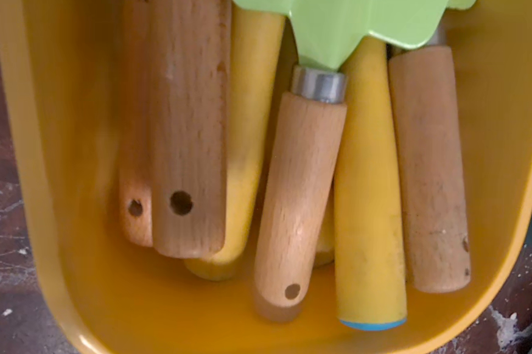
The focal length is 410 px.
1. If this picture were projected onto a screen, which side would the light wooden handle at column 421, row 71 be on for the audience in front: left or right?
right
2. To push the light wooden handle off the farther of the photo's left and right edges, which side of it do I poke, right or left?
right
